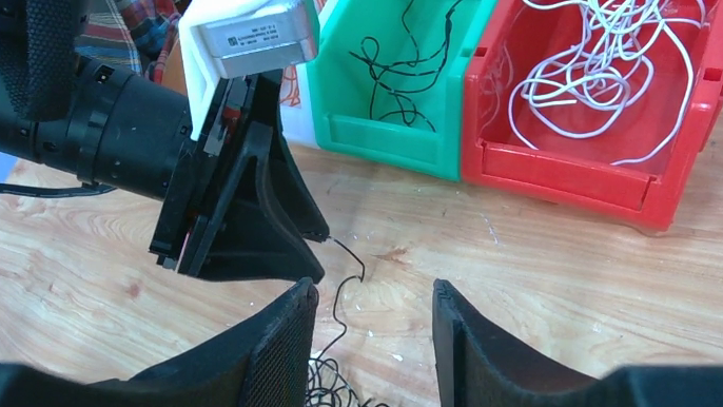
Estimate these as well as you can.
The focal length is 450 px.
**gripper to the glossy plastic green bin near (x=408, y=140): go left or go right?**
Right.

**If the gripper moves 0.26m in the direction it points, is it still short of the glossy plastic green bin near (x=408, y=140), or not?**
No.

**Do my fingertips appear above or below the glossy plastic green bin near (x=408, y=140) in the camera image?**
Below.

